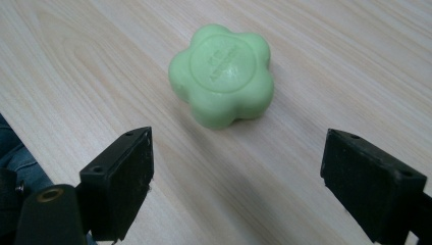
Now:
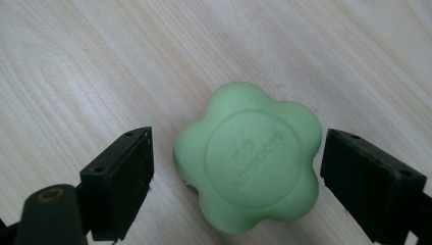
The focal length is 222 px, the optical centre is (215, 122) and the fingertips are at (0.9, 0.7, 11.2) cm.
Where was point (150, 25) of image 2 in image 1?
[150, 17]
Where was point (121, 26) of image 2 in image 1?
[131, 20]
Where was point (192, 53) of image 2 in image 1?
[180, 31]
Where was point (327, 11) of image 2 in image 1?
out of view
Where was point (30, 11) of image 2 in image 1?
[63, 14]
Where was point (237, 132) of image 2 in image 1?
[210, 48]
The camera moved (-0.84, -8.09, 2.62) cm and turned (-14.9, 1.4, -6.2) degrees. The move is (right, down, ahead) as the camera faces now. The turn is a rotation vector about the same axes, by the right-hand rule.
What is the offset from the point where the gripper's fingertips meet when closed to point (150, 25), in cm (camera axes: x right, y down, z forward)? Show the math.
Same point in image 1: (150, 17)
Lens distortion: small
With the camera's turn undone = (150, 17) rotated by (14.9, -1.4, 6.2) degrees = (149, -76)
Shift in y = -76 − 25 = -101 px
Pixels from centre = -76 − 122 = -198 px
Depth = (focal length × move down − pixels from centre × move ahead) ÷ shift = (222 × (-8.09) − (-198) × 2.62) ÷ (-101) = (-1795.98 − (-518.76)) ÷ (-101) = -1277.22 ÷ (-101) = 12.6 cm
Right of the camera = (x − centre x) × depth ÷ focal length = (150 − 215) × 12.6 ÷ 222 = -3.7 cm
Down from the camera = (y − centre y) × depth ÷ focal length = (25 − 122) × 12.6 ÷ 222 = -5.5 cm
From the fingertips = (right, down, depth) − fingertips = (-3.7, -5.5, 12.6) − (0.9, 0.7, 11.2) = (-4.6, -6.2, 1.4) cm
Would closing now pinch that exact spot? no
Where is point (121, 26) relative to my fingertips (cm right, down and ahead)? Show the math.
Same point in image 1: (131, 20)
Lens distortion: small
With the camera's turn undone = (131, 20) rotated by (14.9, -1.4, 6.2) degrees = (126, -74)
Shift in y = -74 − 26 = -100 px
Pixels from centre = -74 − 122 = -196 px
Depth = (focal length × move down − pixels from centre × move ahead) ÷ shift = (222 × (-8.09) − (-196) × 2.62) ÷ (-100) = (-1795.98 − (-513.52)) ÷ (-100) = -1282.46 ÷ (-100) = 12.8 cm
Right of the camera = (x − centre x) × depth ÷ focal length = (121 − 215) × 12.8 ÷ 222 = -5.4 cm
Down from the camera = (y − centre y) × depth ÷ focal length = (26 − 122) × 12.8 ÷ 222 = -5.5 cm
From the fingertips = (right, down, depth) − fingertips = (-5.4, -5.5, 12.8) − (0.9, 0.7, 11.2) = (-6.3, -6.2, 1.6) cm
Would closing now pinch that exact spot? no
